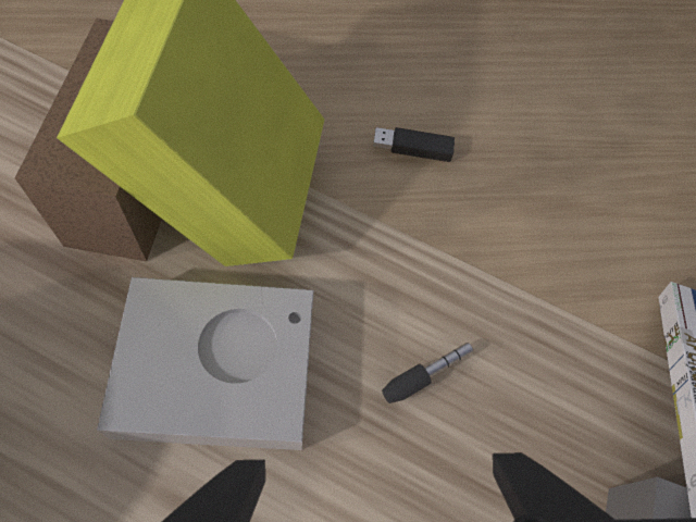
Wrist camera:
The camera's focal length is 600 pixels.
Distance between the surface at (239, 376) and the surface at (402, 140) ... 178 mm
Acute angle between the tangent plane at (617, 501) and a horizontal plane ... 90°
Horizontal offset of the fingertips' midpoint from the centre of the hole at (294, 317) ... 95 mm
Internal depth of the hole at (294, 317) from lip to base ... 5 mm
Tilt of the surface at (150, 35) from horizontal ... 33°
